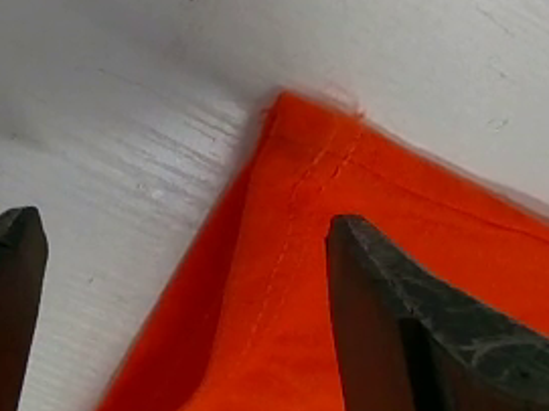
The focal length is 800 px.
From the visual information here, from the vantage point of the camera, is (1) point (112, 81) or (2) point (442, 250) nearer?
(1) point (112, 81)

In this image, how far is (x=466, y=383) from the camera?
7.4 cm

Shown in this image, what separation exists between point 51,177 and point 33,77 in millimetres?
23

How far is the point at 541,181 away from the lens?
0.629 ft

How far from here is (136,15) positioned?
0.155m

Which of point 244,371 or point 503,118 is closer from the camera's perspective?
point 503,118

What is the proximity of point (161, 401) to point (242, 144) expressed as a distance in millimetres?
75

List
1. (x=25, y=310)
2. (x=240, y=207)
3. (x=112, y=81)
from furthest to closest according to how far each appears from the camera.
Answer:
1. (x=240, y=207)
2. (x=112, y=81)
3. (x=25, y=310)

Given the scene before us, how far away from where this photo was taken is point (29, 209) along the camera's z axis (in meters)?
0.150

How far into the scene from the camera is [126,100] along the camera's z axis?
16.4cm

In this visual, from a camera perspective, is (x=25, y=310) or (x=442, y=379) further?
(x=25, y=310)

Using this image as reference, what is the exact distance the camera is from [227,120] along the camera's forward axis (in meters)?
0.171

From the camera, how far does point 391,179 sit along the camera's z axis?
7.21 inches

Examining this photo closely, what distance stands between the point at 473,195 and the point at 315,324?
0.050m

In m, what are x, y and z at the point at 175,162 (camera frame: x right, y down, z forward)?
(-0.022, -0.009, 0.174)

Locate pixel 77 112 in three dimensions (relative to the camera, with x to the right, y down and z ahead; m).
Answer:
(-0.041, -0.020, 0.164)

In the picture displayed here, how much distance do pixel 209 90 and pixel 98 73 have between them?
2.4 centimetres

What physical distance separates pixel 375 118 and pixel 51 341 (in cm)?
9.5

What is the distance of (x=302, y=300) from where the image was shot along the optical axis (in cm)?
19.6

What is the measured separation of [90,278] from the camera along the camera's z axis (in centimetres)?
18.7

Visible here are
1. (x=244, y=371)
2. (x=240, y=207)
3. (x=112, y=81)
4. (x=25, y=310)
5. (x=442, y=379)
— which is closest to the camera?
(x=442, y=379)

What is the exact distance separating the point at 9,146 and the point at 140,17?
0.040 meters

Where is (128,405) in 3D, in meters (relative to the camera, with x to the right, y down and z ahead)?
(-0.038, 0.051, 0.206)
